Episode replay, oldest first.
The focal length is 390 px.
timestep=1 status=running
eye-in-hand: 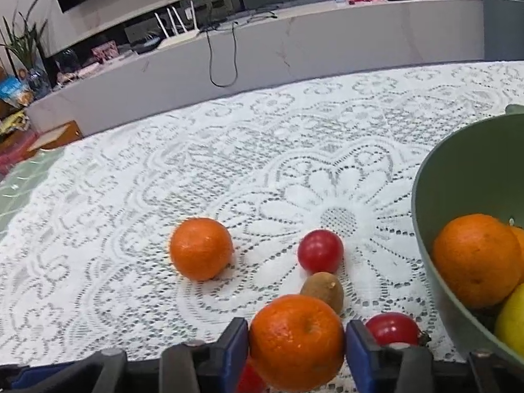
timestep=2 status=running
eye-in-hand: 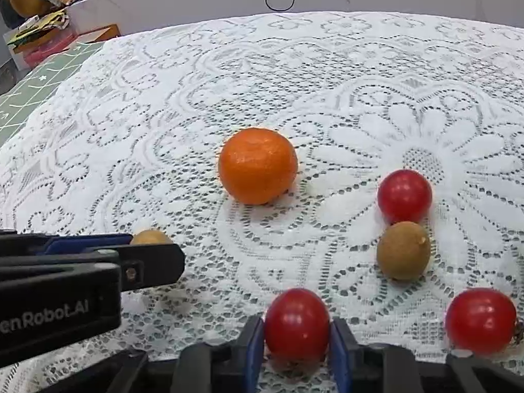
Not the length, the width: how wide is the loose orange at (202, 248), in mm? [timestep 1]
46 millimetres
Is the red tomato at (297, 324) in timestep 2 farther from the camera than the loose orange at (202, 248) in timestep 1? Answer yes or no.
no
